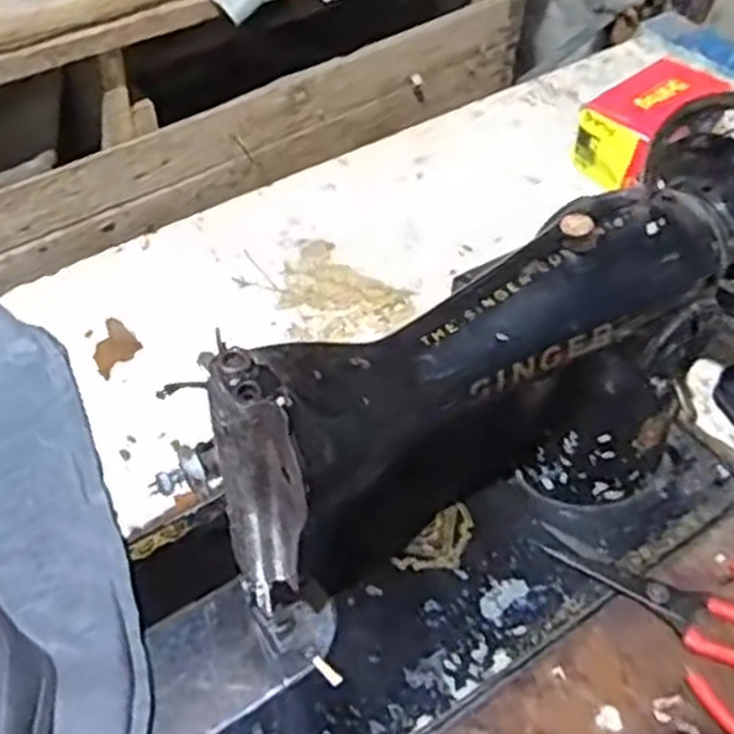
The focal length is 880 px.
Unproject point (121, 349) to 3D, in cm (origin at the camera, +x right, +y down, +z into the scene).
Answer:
(-17.5, -1.4, 62.0)

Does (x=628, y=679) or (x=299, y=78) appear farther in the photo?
(x=299, y=78)

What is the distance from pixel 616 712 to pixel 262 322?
32.8cm

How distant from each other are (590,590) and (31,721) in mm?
292

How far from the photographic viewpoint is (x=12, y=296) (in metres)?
0.646

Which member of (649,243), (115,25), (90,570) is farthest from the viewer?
(115,25)

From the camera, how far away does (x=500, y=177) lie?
741mm

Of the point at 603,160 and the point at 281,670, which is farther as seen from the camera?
the point at 603,160

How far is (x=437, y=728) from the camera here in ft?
1.500

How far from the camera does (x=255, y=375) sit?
1.163ft

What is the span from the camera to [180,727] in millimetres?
452

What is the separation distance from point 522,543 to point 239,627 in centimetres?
16.5

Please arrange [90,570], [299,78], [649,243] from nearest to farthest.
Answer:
[649,243]
[90,570]
[299,78]

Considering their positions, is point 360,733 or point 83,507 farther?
point 83,507

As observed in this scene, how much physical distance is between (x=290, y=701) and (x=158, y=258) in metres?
0.351

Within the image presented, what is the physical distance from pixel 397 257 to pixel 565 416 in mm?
221

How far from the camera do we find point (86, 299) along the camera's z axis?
644 mm

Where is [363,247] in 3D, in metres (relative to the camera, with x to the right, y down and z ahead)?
(-0.004, -0.097, 0.690)

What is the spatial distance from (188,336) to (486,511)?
0.801 feet

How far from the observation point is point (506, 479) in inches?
21.57

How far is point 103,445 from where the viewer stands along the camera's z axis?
56.0 cm

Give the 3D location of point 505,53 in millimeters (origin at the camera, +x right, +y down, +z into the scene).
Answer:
(161, -368, 994)

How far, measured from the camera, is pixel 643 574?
51.2cm
